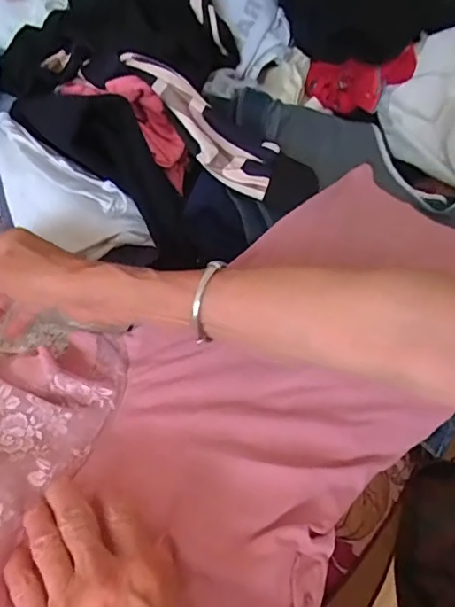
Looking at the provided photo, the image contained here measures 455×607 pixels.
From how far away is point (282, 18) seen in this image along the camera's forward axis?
633 mm

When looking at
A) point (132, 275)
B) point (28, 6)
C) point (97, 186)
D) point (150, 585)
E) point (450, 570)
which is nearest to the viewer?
point (150, 585)

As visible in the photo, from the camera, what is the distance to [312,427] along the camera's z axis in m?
0.388

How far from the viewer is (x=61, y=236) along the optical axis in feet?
1.587

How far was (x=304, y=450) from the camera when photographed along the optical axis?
38.2cm

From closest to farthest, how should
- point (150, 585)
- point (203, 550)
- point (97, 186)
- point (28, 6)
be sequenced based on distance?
point (150, 585)
point (203, 550)
point (97, 186)
point (28, 6)

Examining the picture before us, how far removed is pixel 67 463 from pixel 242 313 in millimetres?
151

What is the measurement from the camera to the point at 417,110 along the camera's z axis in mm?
729

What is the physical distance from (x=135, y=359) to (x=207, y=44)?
38.7cm

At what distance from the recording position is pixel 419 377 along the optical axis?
301 millimetres

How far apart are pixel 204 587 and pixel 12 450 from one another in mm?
154

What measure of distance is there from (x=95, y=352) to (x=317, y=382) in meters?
0.175

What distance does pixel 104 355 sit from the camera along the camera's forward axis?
402mm

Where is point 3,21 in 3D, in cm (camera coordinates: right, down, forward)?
(-25.4, -31.5, 58.5)

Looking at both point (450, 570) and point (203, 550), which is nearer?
point (203, 550)

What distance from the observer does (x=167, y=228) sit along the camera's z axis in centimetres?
45.9

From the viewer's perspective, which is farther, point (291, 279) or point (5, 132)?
point (5, 132)

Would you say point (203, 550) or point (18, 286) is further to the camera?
point (18, 286)

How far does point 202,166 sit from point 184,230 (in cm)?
7.5

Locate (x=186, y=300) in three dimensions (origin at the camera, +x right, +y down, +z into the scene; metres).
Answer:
(-0.028, -0.001, 0.339)

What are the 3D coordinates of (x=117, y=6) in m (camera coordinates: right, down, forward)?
(-0.115, -0.304, 0.545)

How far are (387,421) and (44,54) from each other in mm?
484

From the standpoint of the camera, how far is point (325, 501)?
1.190 feet
